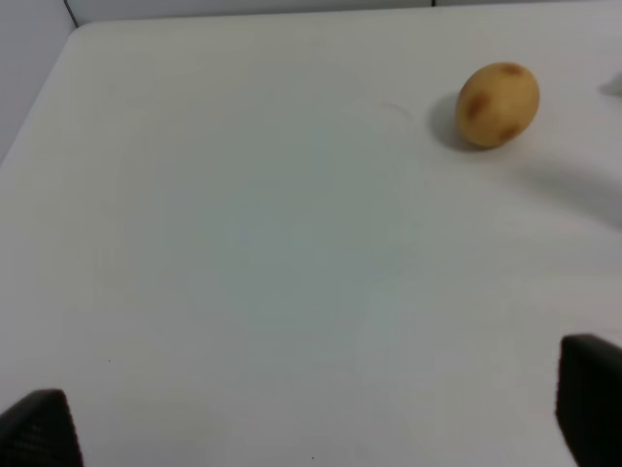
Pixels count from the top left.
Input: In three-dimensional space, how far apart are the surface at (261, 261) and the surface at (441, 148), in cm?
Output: 18.3 centimetres
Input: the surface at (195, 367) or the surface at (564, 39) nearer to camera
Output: the surface at (195, 367)
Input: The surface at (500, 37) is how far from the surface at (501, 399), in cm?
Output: 37.8 centimetres
